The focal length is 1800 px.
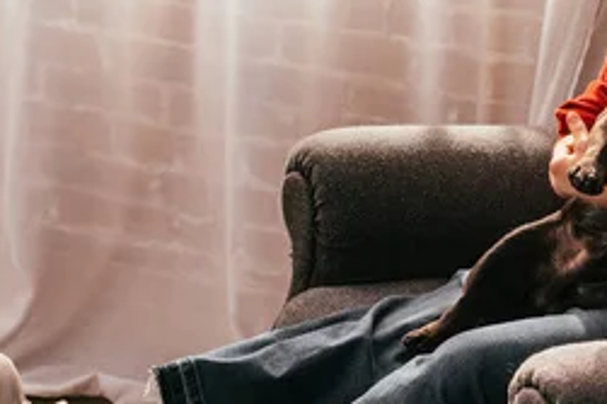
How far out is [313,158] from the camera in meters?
2.37

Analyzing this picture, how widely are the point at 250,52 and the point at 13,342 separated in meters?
0.66

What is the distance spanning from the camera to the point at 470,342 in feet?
6.59

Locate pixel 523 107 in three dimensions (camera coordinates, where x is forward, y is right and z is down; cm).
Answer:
(285, 35, -15)

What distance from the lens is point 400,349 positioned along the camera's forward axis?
2.17 m

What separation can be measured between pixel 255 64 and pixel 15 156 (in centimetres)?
47

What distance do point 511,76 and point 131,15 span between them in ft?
2.15

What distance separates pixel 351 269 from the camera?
239 centimetres

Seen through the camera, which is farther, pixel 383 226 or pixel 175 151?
pixel 175 151

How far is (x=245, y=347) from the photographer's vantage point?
2.19 m

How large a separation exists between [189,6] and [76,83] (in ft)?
0.84

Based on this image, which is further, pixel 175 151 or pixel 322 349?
pixel 175 151

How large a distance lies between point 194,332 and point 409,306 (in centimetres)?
91

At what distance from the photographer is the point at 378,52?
2.91 metres

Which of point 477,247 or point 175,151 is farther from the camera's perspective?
point 175,151

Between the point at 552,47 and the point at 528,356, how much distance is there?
0.83 m

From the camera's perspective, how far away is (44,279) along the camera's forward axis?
10.4 feet

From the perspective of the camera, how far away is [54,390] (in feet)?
10.2

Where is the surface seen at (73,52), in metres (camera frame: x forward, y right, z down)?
(3.10, -0.39, -0.25)

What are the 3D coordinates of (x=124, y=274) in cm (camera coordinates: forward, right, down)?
(315, -31, 13)

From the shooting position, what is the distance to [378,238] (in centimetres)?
238
